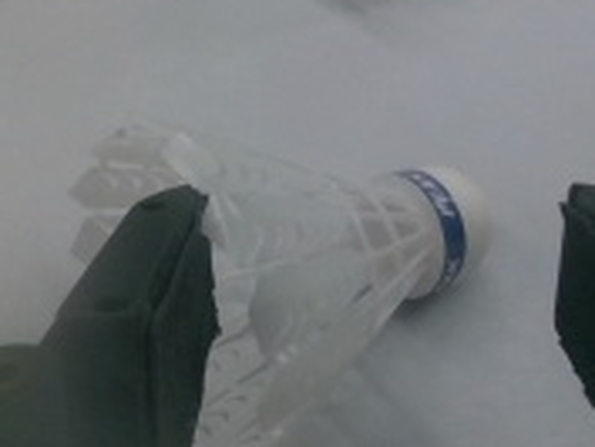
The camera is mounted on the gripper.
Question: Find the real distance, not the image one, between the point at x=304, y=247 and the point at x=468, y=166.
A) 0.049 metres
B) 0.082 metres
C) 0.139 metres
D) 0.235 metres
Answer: B)

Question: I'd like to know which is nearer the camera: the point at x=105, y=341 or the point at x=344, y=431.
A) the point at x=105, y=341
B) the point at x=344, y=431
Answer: A)

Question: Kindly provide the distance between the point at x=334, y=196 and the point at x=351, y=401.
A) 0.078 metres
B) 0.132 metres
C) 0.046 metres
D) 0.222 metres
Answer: C)

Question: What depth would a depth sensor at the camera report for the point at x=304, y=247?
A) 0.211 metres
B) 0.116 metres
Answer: B)

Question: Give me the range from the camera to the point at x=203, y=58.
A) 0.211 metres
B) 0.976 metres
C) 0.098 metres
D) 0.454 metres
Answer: A)

